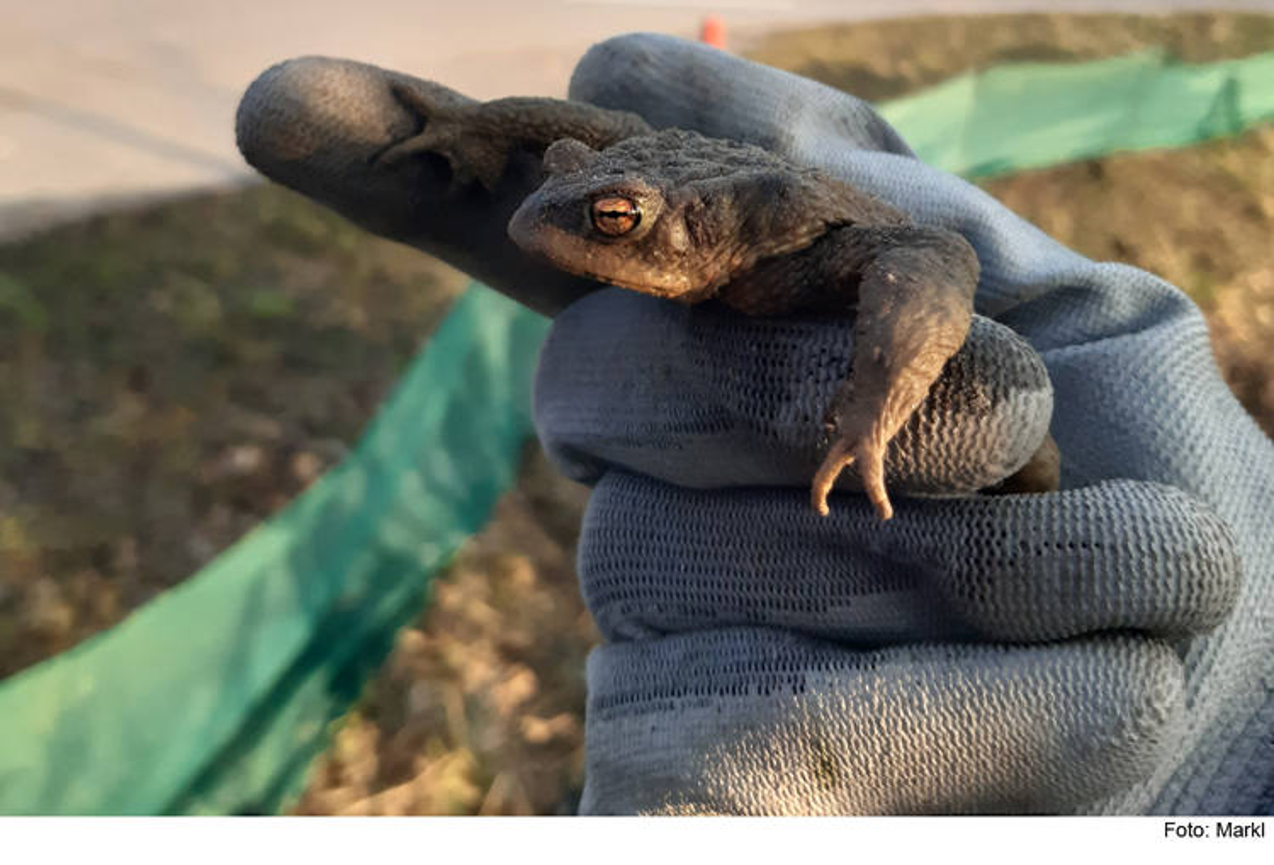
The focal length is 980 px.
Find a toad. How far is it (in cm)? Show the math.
Location: (734, 247)
Edge pixels: (403, 89), (1055, 451)
Span in the image = sqrt((1055 - 403)**2 + (451 - 89)**2) = 746 px
True span ~ 6.5 cm
Distance from the camera = focal length * true span / span in the image = 980 * 6.5 / 746 = 8.5 cm
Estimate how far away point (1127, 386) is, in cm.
11.0
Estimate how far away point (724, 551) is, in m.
0.106
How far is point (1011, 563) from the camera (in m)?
0.090
